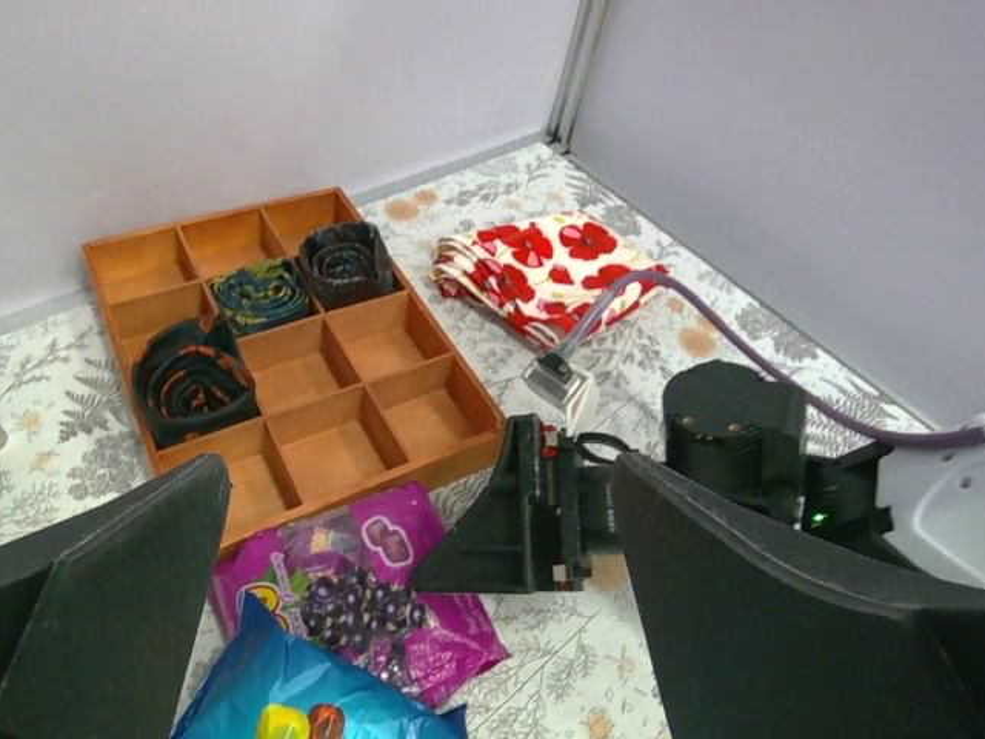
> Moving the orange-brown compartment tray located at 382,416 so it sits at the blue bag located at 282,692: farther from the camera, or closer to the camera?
closer
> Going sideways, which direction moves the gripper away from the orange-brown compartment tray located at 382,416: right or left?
right
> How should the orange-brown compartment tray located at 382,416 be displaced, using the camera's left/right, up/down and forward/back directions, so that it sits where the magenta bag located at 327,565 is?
left: 27 mm, down: 88 mm, back: 106 mm
